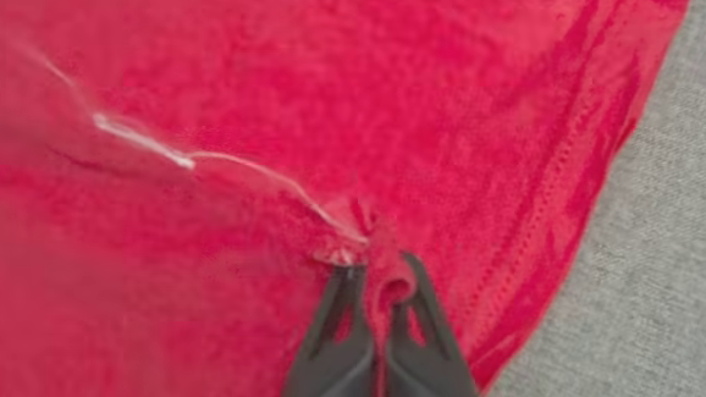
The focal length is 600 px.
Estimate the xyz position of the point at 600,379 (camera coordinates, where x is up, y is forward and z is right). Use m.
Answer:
(-0.041, 0.136, 0.056)

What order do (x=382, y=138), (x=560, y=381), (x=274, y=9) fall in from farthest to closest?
(x=274, y=9) > (x=382, y=138) > (x=560, y=381)

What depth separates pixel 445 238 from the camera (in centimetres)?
14.5

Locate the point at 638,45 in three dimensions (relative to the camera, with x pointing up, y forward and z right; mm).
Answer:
(40, 159, 75)

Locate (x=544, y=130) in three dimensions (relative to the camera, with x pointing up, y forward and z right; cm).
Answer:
(1.7, 15.2, 4.8)

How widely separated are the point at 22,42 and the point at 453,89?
0.427ft

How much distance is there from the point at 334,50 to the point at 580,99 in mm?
68

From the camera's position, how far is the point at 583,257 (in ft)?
0.478

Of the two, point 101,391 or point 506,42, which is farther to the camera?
point 506,42

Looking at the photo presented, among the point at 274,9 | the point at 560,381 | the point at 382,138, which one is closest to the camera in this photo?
the point at 560,381

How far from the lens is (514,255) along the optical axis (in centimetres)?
14.1

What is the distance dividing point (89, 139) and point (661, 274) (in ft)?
0.490

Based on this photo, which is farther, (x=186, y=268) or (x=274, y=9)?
(x=274, y=9)

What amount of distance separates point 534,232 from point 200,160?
8.5cm

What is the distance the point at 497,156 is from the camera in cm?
15.2

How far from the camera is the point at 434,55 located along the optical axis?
16.6 cm

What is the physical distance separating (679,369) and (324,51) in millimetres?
121

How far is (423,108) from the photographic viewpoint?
0.527 feet

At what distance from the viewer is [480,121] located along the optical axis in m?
0.157

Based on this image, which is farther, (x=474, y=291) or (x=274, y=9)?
(x=274, y=9)

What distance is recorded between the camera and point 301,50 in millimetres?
172

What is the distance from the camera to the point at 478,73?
162 millimetres

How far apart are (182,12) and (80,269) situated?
8.2 cm
